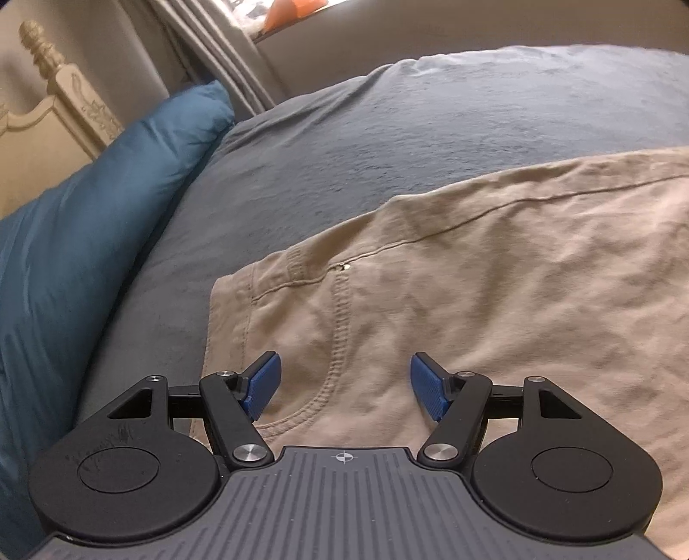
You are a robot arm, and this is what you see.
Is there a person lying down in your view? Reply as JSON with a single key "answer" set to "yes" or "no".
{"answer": "no"}
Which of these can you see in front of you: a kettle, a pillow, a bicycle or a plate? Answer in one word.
Pillow
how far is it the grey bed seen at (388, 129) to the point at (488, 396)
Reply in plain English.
Straight line: 286 millimeters.
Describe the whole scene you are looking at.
A beige garment with visible stitched seams is spread out on a bed with a grey cover. A blue pillow rests on the left near an ornate cream headboard, and a grey curtain hangs behind it. Your dark gripper, with blue pads on its two fingers, is in the foreground.
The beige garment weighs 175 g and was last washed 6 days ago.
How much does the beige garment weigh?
The beige garment weighs 175 g.
